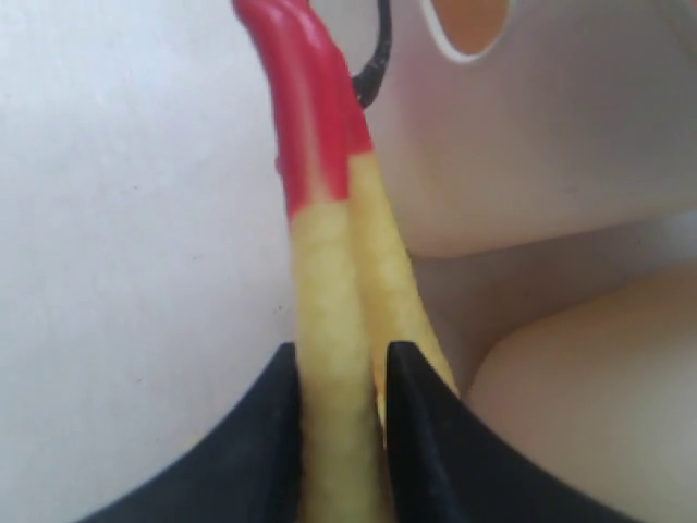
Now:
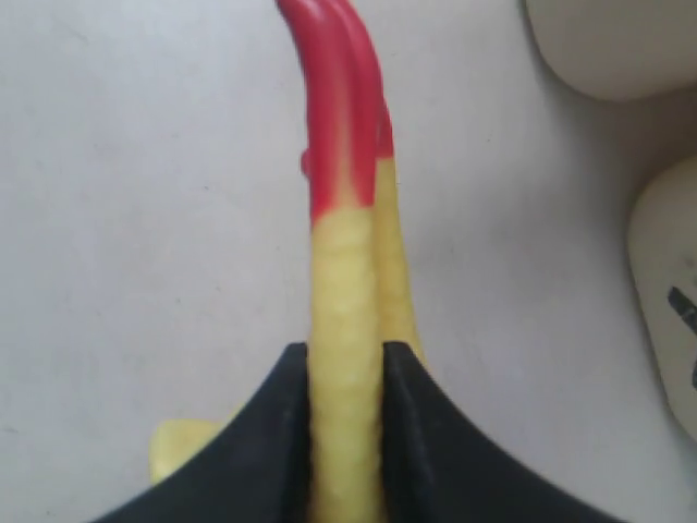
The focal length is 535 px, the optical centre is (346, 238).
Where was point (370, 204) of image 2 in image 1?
moved
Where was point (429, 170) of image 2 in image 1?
[200, 348]
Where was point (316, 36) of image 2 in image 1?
moved
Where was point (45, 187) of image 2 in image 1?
out of view
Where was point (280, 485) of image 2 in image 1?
on the gripper
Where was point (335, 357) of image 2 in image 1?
moved
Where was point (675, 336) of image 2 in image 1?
out of view
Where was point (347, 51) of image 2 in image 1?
moved
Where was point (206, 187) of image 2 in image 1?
out of view
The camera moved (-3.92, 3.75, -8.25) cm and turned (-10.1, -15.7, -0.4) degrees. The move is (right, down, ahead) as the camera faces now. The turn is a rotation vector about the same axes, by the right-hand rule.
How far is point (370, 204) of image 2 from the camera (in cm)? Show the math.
Match in image 1: it moved, so can't triangulate
Depth ≈ 9.8 cm
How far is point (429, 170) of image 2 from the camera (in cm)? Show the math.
Match in image 1: (200, 348)
Lens distortion: small
Without the rotation = (200, 348) rotated by (10.1, 15.7, 0.4) degrees = (351, 249)
Disparity in y = 249 - 170 = 79 px
Pixels from centre = 249 - 238 = 11 px
Depth = (focal length × move down - pixels from centre × move ahead) / disparity = (535 × 3.75 - 11 × (-8.25)) / 79 = (2006.25 - (-90.75)) / 79 = 2097 / 79 = 26.5 cm
